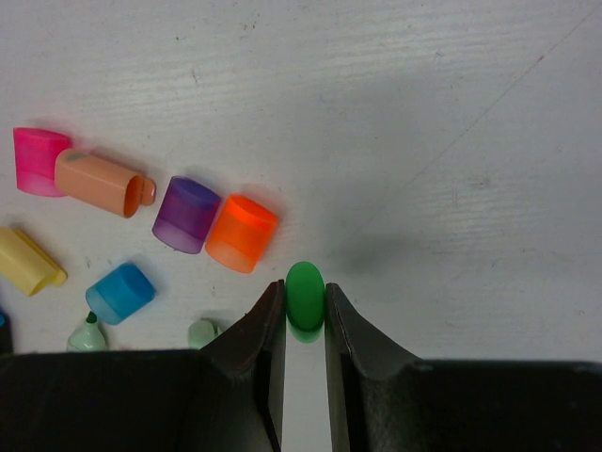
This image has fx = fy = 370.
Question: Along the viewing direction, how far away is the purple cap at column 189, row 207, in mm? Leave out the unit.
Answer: 172

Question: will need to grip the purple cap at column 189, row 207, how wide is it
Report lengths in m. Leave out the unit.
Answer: 0.025

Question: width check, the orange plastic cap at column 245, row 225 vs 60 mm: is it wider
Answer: No

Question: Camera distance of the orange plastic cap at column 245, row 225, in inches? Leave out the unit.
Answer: 6.7

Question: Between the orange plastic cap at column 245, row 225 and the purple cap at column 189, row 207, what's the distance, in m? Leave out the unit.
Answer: 0.028

